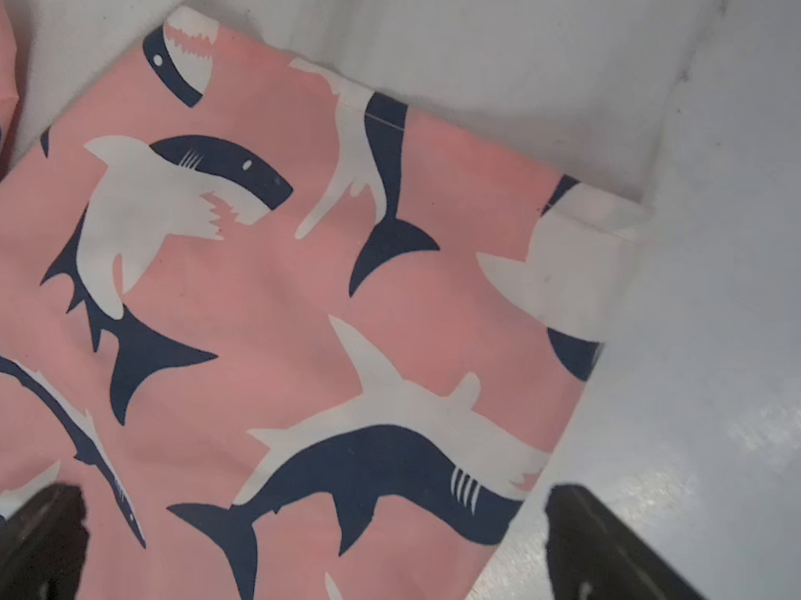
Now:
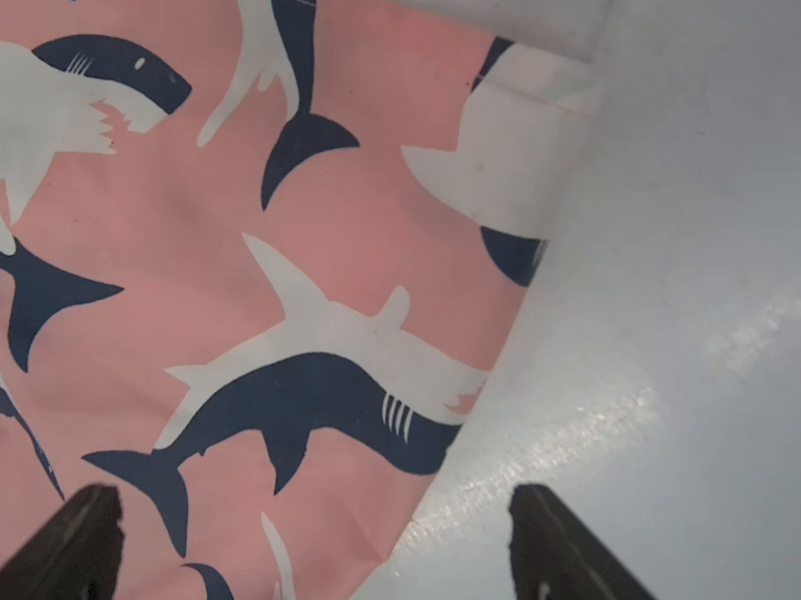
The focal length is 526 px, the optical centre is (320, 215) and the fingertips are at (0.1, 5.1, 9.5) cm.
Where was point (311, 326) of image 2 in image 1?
[387, 401]
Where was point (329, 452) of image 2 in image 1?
[395, 518]
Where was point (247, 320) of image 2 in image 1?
[327, 392]
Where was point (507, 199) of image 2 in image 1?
[571, 307]
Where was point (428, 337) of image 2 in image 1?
[496, 419]
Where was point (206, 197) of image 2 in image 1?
[300, 282]
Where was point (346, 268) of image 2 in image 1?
[422, 353]
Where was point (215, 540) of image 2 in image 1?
[280, 596]
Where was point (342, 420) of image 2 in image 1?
[410, 489]
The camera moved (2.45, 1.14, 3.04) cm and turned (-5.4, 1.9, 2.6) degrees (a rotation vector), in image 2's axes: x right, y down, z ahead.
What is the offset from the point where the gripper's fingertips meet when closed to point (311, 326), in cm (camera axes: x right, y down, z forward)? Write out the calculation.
Same point in image 1: (387, 401)
Lens distortion: small
Corrected for the turn = (387, 401) rotated by (5.4, -1.9, -2.6) degrees = (375, 344)
Shift in x = 375 − 311 = 64 px
Pixels from centre = 375 − 320 = 55 px
Depth = (focal length × move right − pixels from centre × move ahead) / shift = (526 × 2.45 − 55 × 3.04) / 64 = (1288.7 − 167.2) / 64 = 1121.5 / 64 = 17.5 cm
Right of the camera ≈ -0.3 cm
Down from the camera ≈ 3.4 cm
From the fingertips = (right, down, depth) − fingertips = (-0.3, 3.4, 17.5) − (0.1, 5.1, 9.5) = (-0.4, -1.7, 8.0) cm
Would closing now pinch that exact spot? no
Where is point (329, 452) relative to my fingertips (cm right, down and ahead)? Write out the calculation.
Same point in image 1: (395, 518)
Lens distortion: small
Corrected for the turn = (395, 518) rotated by (5.4, -1.9, -2.6) degrees = (386, 451)
Shift in x = 386 − 329 = 57 px
Pixels from centre = 386 − 320 = 66 px
Depth = (focal length × move right − pixels from centre × move ahead) / shift = (526 × 2.45 − 66 × 3.04) / 57 = (1288.7 − 200.64) / 57 = 1088.06 / 57 = 19.1 cm
Right of the camera ≈ 0.3 cm
Down from the camera ≈ 8.0 cm
From the fingertips = (right, down, depth) − fingertips = (0.3, 8.0, 19.1) − (0.1, 5.1, 9.5) = (0.2, 2.9, 9.6) cm
Would closing now pinch that exact spot? no
